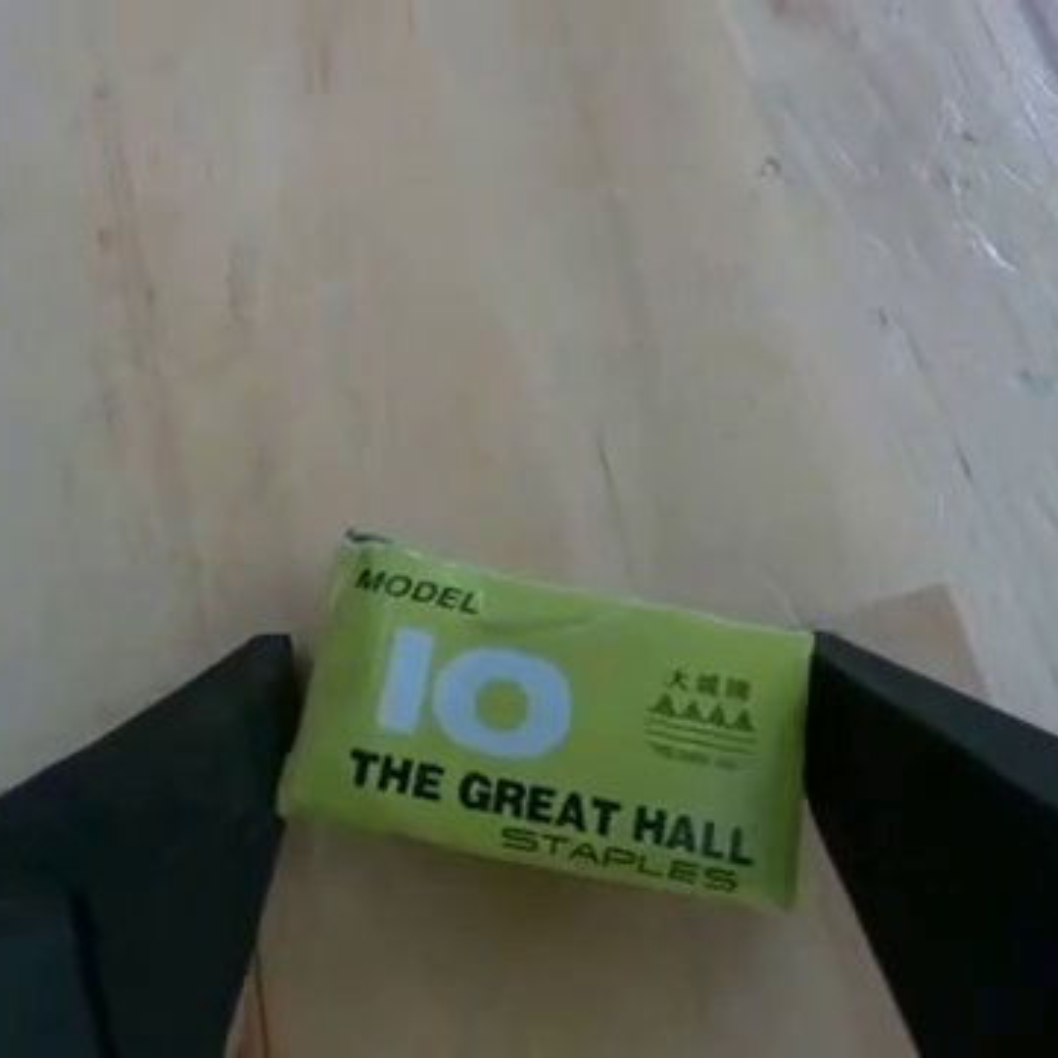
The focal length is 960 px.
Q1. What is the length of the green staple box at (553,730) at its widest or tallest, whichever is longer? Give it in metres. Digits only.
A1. 0.050

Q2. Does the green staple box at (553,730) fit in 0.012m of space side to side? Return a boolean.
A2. false

